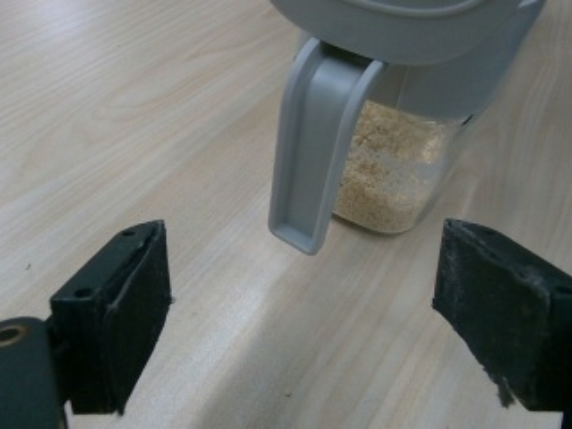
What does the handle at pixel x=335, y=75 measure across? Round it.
Just about 2 centimetres.
